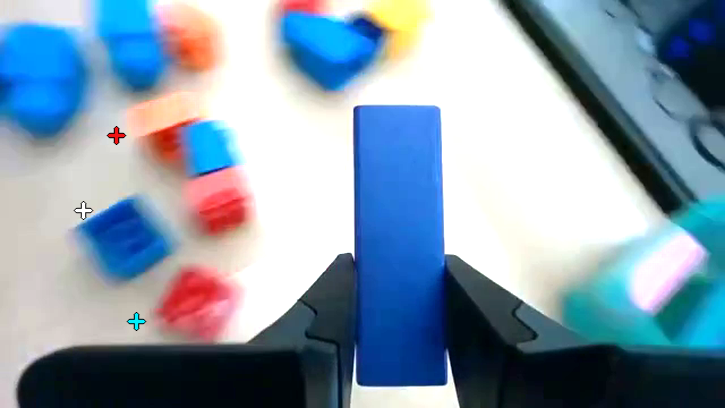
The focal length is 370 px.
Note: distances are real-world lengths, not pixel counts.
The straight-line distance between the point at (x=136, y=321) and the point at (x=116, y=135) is 0.116 metres.
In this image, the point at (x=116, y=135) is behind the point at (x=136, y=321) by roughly 0.036 metres.
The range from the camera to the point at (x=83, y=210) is 0.206 metres.
